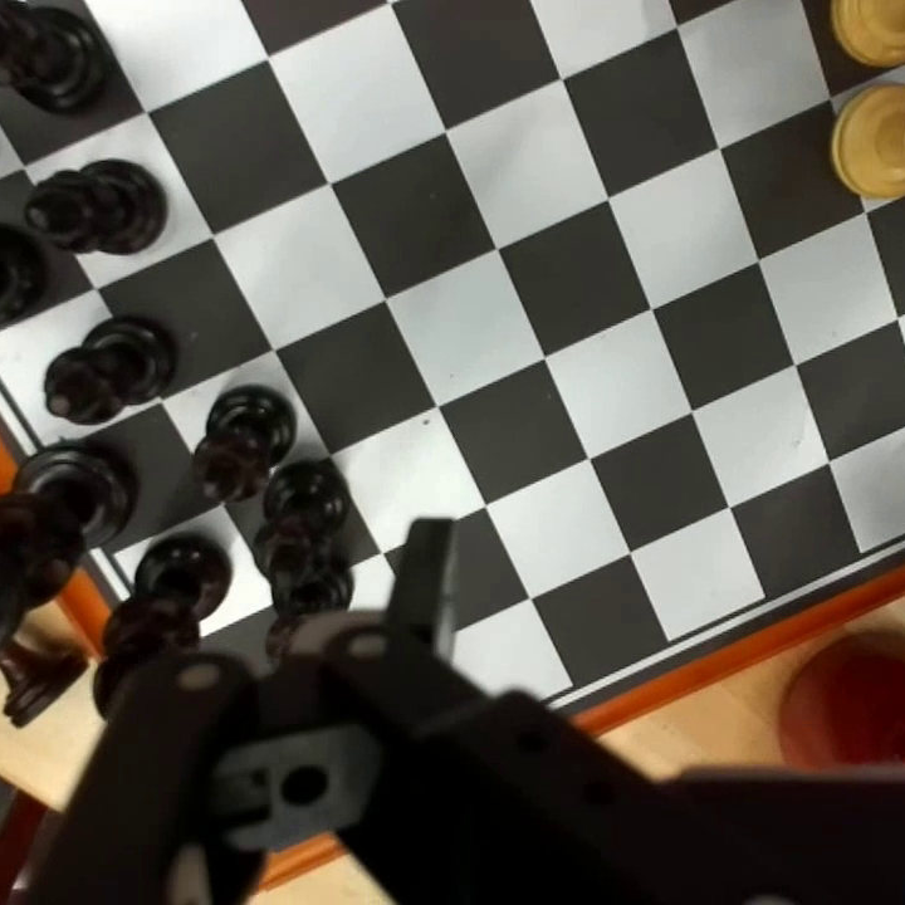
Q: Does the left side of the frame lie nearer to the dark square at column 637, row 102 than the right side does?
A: no
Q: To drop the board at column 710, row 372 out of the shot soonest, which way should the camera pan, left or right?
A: left
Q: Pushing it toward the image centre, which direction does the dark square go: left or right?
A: left
